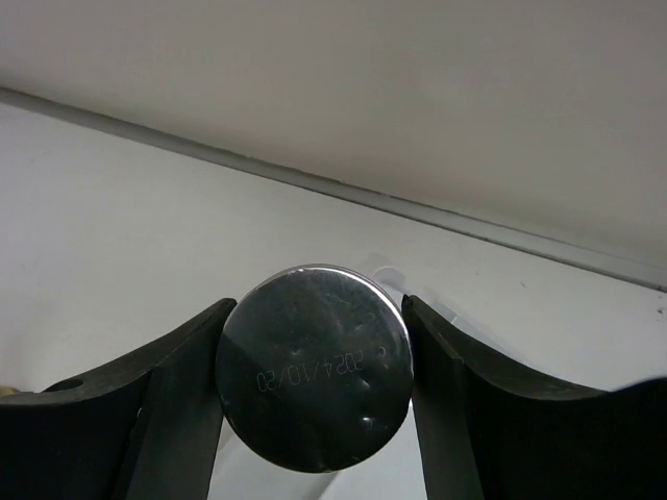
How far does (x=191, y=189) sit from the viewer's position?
0.45 meters

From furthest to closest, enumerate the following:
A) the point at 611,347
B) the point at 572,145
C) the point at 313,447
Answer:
the point at 611,347, the point at 572,145, the point at 313,447

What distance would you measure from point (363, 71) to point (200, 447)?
302mm

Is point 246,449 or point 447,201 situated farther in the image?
point 447,201

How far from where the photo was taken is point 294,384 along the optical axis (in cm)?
11.1

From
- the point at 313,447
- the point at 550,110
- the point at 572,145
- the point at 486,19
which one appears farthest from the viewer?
the point at 572,145

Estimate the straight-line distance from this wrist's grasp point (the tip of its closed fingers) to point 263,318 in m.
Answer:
0.04

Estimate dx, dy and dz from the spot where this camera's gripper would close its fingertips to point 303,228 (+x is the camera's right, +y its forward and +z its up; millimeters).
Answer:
(-28, 284, 45)

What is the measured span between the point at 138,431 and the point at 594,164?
0.37m

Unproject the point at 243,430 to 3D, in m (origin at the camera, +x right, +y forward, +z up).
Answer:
(-0.025, 0.111, -0.048)

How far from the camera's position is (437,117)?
1.131 feet

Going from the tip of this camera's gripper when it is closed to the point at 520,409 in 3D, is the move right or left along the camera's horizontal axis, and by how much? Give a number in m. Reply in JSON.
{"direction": "right", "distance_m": 0.030}

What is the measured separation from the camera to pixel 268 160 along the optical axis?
48.0cm

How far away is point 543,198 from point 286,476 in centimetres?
33.8

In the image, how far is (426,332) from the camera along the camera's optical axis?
4.37 inches

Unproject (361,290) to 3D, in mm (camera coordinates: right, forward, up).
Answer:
(7, 116, -10)

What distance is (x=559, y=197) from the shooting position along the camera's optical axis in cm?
38.0

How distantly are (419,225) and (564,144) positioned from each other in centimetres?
15.4

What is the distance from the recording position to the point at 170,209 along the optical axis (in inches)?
17.46

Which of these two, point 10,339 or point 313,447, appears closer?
point 313,447

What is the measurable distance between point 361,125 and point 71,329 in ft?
1.10

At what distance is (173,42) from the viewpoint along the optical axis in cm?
36.7

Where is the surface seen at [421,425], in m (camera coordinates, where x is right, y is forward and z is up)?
(0.025, 0.121, -0.051)

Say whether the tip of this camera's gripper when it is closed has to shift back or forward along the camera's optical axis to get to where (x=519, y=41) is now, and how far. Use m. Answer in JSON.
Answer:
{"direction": "forward", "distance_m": 0.118}

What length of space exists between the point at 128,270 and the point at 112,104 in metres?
0.21

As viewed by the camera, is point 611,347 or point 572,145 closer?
point 572,145

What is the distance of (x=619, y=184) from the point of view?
34.4 cm
